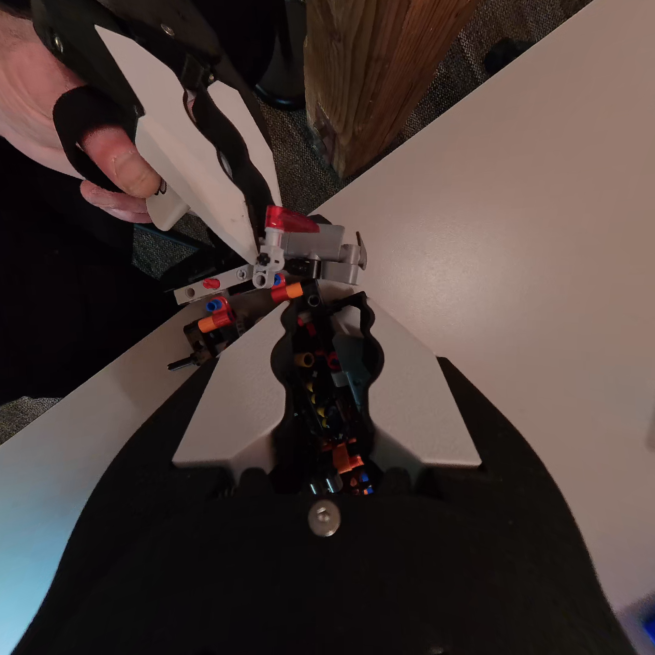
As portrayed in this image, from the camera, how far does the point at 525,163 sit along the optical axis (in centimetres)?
15.2

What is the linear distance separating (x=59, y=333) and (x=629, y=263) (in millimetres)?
512

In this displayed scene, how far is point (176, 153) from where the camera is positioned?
108 mm

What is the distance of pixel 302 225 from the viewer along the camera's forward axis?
0.380 ft

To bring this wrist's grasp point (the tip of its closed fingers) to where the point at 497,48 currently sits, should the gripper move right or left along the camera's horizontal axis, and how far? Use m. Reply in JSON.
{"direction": "right", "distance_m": 0.454}

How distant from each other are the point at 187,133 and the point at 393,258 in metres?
0.12

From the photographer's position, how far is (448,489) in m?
0.06

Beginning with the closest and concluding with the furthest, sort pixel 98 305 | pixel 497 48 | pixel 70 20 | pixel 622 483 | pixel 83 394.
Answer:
pixel 70 20, pixel 83 394, pixel 622 483, pixel 98 305, pixel 497 48

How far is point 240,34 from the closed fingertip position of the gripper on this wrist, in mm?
325

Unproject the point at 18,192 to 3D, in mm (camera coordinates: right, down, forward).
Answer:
(-318, -139, 283)

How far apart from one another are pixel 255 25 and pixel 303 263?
334 mm

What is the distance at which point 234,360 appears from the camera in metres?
0.09

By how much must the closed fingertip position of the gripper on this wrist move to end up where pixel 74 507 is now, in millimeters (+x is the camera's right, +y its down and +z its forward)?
(-180, 142, 42)

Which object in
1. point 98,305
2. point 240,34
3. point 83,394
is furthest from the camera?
point 98,305

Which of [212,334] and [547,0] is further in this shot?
[547,0]

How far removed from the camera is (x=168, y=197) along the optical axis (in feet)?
0.44

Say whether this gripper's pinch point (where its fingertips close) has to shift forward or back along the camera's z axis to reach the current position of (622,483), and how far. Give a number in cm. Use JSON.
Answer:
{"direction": "forward", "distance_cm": 5.4}

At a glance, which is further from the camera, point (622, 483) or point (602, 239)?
point (622, 483)

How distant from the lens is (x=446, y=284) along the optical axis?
0.17 meters

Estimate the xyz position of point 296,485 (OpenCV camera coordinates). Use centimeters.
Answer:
(-1.6, 8.1, 14.0)

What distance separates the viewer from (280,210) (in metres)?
0.11

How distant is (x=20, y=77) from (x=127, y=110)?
65 mm

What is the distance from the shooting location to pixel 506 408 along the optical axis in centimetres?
18.8

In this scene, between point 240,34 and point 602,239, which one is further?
point 240,34

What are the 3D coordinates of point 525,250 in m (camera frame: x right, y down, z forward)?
(0.118, -0.046, 0.163)

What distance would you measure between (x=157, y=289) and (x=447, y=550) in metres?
0.45

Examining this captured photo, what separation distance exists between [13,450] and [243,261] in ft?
0.68
